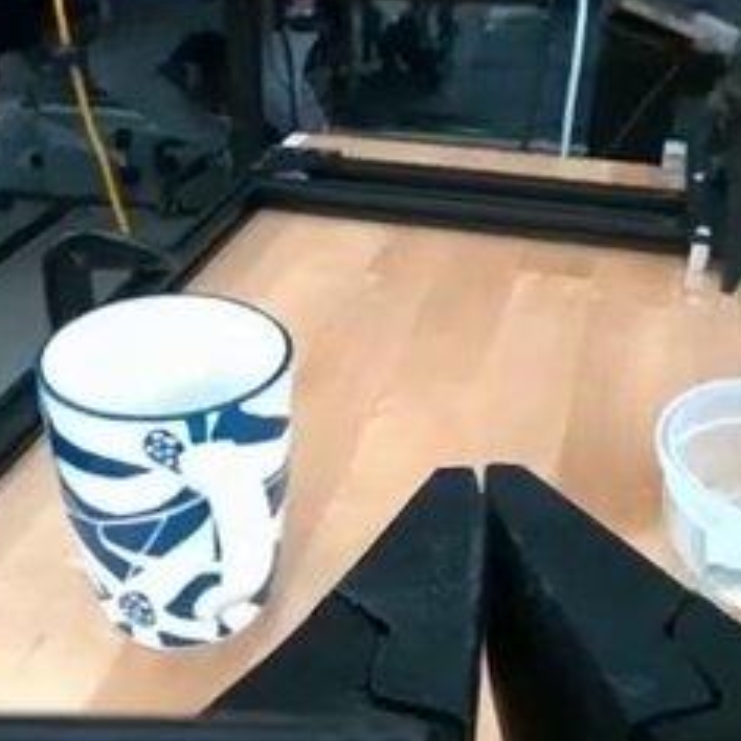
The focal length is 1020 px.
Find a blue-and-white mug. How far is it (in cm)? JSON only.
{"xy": [167, 362], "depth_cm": 36.1}
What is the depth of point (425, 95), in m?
3.392
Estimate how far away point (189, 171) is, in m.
3.059
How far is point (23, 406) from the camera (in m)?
0.484
